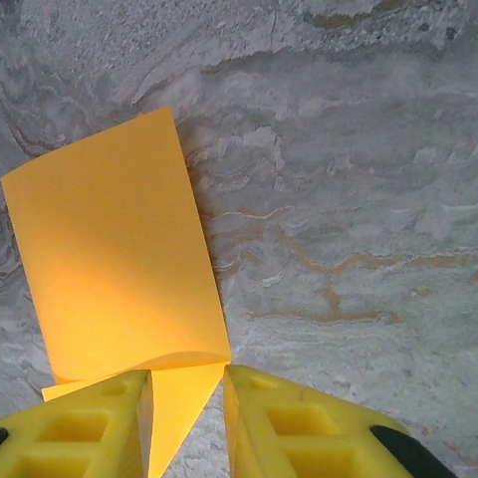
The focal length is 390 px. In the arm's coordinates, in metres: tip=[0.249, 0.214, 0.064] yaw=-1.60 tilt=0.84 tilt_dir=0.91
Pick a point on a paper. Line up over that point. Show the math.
Paper: pixel (102, 208)
Where the gripper would land: (287, 344)
Offset right in the picture: about -0.073 m
Offset up in the picture: about 0.050 m
Picture right, in the arm's axes = (cos(yaw), sin(yaw)) = (cos(-1.60), sin(-1.60)) = (-0.029, -1.000)
Picture up, in the arm's axes = (-sin(yaw), cos(yaw)) = (1.000, -0.029)
Move = offset right * picture right + offset up * picture up = -0.073 * (-0.029, -1.000) + 0.050 * (1.000, -0.029) = (0.052, 0.072) m
Target = tip + move = (0.249, 0.214) + (0.052, 0.072) = (0.301, 0.286) m
Distance to move = sqrt(0.052^2 + 0.072^2) = 0.089 m
Already lined up (within 0.02 m)? 0.089 >= 0.02, so no
